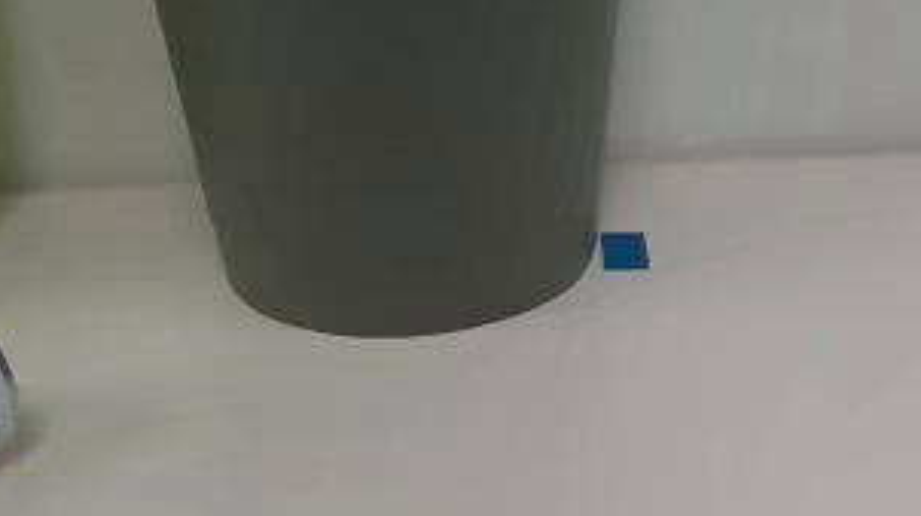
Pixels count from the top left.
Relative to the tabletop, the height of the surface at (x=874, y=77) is 37 millimetres.
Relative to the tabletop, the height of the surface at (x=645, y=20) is 70 millimetres.
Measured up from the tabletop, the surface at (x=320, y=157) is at 73 millimetres.
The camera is 212 millimetres above the tabletop.
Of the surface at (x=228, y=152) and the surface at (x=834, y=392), the surface at (x=228, y=152) is higher.
